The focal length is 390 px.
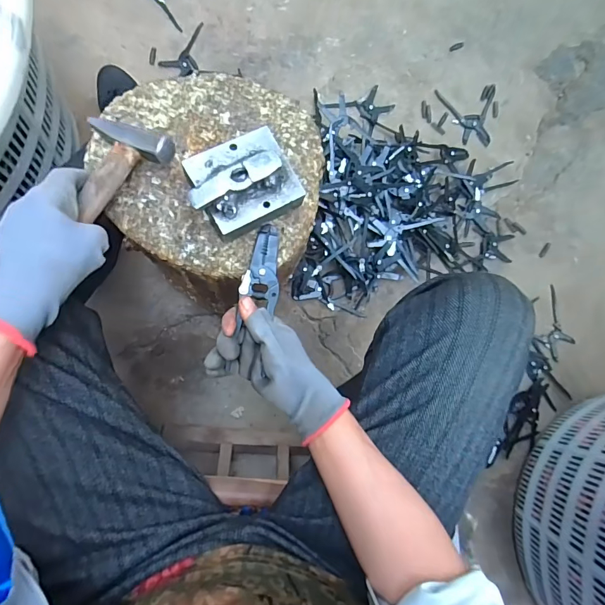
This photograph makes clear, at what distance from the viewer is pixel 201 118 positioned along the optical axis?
41.6 cm

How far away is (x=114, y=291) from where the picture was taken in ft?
2.19

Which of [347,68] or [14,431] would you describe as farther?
[347,68]

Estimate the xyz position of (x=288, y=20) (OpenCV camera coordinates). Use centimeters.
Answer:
(-2.9, -59.2, 81.6)

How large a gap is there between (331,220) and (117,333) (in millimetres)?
425

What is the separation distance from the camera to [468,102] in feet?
2.70

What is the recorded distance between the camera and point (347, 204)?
28.01 inches

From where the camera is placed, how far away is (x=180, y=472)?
40.5 cm

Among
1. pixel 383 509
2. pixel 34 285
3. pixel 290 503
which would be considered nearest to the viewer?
pixel 34 285

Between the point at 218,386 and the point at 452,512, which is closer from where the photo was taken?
the point at 452,512

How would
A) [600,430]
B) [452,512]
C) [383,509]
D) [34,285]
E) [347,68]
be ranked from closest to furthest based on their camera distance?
[34,285] < [383,509] < [452,512] < [600,430] < [347,68]

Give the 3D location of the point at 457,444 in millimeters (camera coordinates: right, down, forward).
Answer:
(137, 125, 342)

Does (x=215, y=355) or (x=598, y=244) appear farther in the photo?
(x=598, y=244)

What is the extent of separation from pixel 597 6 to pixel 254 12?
31.21 inches

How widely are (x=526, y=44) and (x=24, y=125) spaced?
0.99m

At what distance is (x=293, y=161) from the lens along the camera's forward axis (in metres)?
0.42

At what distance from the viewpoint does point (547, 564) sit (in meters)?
0.61

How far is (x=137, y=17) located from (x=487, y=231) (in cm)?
82.4

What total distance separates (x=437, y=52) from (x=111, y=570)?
1017 mm

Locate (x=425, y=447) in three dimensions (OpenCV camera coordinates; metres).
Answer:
(0.110, 0.130, 0.347)

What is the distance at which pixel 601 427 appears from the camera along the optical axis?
2.082 feet

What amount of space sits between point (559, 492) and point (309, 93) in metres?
0.84

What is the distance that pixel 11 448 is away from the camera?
348mm
